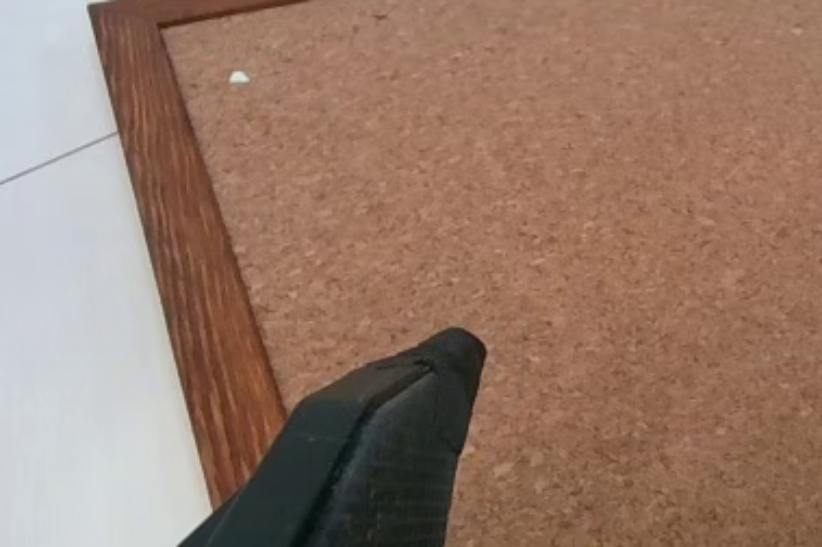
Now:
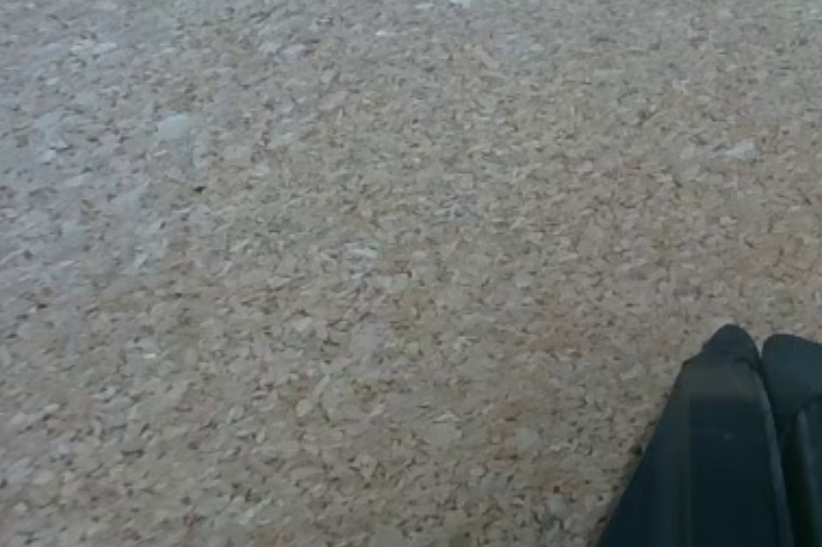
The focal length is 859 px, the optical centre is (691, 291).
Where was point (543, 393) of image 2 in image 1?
[819, 193]
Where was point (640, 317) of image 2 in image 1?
out of view
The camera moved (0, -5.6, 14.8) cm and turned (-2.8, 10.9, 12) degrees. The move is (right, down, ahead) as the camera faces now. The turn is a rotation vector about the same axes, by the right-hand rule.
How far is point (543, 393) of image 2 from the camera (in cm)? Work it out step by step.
In image 1: (819, 193)
Lens distortion: small
Corrected for the turn = (819, 193) rotated by (2.8, -10.9, -12) degrees = (629, 144)
Disparity in y = 144 − 393 = -249 px
Pixels from centre = 144 − 291 = -147 px
Depth = (focal length × move down − pixels from centre × move ahead) / disparity = (859 × (-5.6) − (-147) × 14.8) / (-249) = (-4810.4 − (-2175.6)) / (-249) = -2634.8 / (-249) = 10.6 cm
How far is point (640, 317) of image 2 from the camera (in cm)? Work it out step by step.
In image 1: out of view, so can't triangulate
Depth by eye ≈ 11.3 cm
